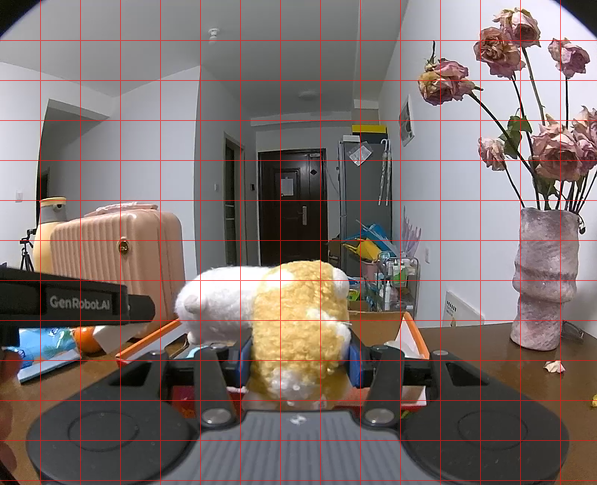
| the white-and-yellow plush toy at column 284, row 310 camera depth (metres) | 0.13 |
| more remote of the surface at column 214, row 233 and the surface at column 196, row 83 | surface at column 214, row 233 |
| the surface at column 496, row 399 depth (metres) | 0.05 |
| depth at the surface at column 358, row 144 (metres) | 2.69 |
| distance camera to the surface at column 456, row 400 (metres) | 0.06 |
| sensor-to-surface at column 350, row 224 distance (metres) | 2.86 |
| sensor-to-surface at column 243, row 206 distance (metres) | 4.00 |
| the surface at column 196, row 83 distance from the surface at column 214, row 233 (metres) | 1.75 |
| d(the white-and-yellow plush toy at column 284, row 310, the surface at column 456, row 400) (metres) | 0.09 |
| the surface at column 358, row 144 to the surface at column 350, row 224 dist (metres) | 0.87 |
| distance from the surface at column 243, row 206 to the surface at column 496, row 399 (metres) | 4.16 |
